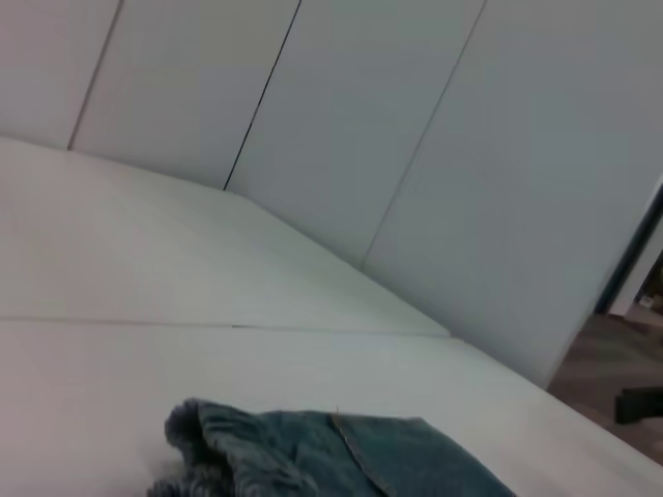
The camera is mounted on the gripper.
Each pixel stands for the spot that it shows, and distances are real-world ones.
Operator: Point (613, 23) to point (444, 175), how far? Use a full sentence.
Robot: In the real scene, point (613, 23) and point (444, 175) are separated by 32.2 cm, point to point.
Operator: Point (561, 114) to point (429, 122), how far? Use a full sentence.
Robot: In the real scene, point (561, 114) and point (429, 122) are separated by 22.2 cm, point to point.
Operator: Point (139, 312) to point (500, 385), how far? Use a full sentence.
Robot: In the real scene, point (139, 312) and point (500, 385) are separated by 48.5 cm, point to point.
